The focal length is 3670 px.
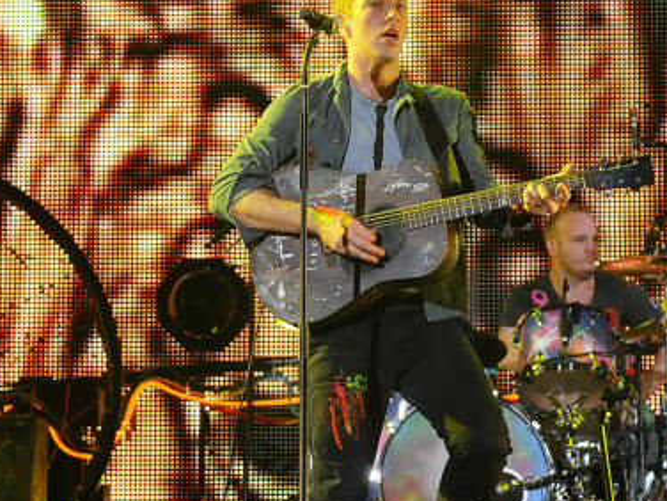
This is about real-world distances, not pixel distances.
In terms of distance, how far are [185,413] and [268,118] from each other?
577cm

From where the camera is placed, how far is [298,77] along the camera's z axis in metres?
15.5

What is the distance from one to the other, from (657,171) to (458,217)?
20.0 feet

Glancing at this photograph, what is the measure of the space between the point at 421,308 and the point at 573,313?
16.8 ft

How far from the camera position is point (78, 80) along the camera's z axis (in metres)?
16.0

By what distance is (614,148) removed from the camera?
15634 mm

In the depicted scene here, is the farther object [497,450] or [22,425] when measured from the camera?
[22,425]

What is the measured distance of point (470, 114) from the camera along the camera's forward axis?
10.2m

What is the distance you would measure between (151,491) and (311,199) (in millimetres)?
5713

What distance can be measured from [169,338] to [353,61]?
569 centimetres

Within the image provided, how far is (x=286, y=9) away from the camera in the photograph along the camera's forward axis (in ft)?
52.1

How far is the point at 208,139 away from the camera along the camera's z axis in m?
15.9

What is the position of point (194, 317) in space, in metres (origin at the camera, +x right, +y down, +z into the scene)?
(-0.55, 0.26, 14.54)

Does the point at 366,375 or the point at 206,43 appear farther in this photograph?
the point at 206,43

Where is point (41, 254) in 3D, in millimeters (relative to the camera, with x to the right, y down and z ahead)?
(-1233, 19, 15491)

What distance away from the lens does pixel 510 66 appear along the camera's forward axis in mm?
15825

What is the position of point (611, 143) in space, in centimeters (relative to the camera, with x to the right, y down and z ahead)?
(118, -46, 1566)

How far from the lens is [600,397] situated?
13.8 m

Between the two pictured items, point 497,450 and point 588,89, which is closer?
point 497,450

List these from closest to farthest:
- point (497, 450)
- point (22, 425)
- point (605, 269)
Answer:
point (497, 450)
point (22, 425)
point (605, 269)

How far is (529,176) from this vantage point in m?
15.6

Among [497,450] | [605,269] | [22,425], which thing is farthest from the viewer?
[605,269]

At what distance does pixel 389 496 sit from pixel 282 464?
6.53 feet
